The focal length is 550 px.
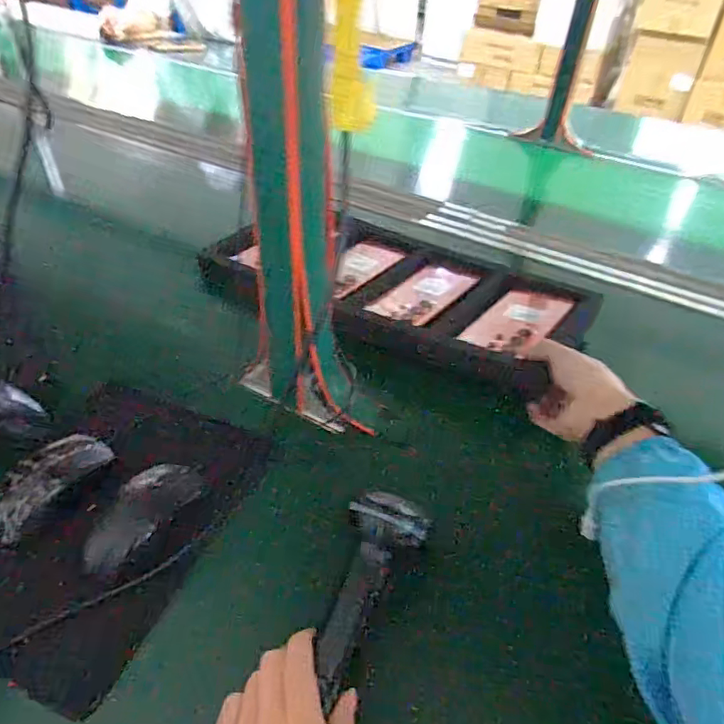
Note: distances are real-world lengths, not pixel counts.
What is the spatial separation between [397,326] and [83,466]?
349 mm

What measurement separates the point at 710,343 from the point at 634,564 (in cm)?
65.5

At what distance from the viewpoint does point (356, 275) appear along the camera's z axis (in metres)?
0.726

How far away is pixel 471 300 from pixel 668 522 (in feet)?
1.203

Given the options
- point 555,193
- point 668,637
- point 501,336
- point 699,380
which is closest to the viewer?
point 668,637

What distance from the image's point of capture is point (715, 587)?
0.306 m

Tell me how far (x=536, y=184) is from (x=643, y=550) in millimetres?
1055

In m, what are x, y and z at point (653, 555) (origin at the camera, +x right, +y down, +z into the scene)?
(0.183, 0.121, 0.343)

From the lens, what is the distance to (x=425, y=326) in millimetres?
627

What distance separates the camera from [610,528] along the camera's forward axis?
1.262 ft

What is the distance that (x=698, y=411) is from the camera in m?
0.898

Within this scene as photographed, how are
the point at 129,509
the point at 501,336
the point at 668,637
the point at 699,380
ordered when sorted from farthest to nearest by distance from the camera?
1. the point at 699,380
2. the point at 501,336
3. the point at 129,509
4. the point at 668,637

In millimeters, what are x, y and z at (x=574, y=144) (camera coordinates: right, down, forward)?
(442, -454, 1138)

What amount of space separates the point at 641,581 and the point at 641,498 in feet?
0.175

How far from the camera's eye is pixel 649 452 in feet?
1.272

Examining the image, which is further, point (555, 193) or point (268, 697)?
point (555, 193)

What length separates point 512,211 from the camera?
130.0cm

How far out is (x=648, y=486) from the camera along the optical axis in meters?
0.367

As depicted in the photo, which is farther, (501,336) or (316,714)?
(501,336)

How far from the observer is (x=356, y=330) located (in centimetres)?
62.7

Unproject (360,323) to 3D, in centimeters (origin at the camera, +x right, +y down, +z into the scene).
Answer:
(-0.1, -4.4, 62.9)

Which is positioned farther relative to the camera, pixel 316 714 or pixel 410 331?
pixel 410 331

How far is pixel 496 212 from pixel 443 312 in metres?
0.793
